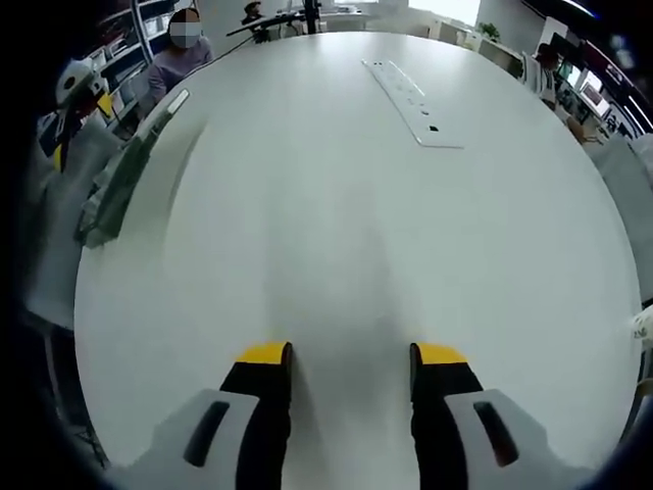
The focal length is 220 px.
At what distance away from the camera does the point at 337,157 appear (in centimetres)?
18.4

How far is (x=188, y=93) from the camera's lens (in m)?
0.161

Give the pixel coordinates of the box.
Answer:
(117,179)

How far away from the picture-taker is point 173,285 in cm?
13.8

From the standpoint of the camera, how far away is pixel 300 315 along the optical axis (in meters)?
0.131

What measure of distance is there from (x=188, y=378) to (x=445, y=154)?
1.005ft

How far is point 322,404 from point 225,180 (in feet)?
0.671

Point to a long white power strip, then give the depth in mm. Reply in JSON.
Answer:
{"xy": [412, 102], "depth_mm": 230}

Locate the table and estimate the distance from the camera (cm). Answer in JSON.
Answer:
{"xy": [337, 226], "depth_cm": 15.6}

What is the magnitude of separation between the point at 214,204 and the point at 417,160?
19.3cm

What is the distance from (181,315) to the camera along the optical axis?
129 millimetres

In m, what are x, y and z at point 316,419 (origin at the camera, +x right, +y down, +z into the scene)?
(-0.016, 0.108, 0.103)

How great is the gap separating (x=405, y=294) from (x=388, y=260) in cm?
2.6

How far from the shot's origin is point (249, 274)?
5.60 inches

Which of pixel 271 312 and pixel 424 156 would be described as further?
pixel 424 156

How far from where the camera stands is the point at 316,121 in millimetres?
209

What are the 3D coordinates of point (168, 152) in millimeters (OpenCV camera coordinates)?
(-253, -139, 214)

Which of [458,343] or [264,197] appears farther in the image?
[264,197]

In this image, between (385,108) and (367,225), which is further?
(385,108)

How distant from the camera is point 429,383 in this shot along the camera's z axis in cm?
7.0
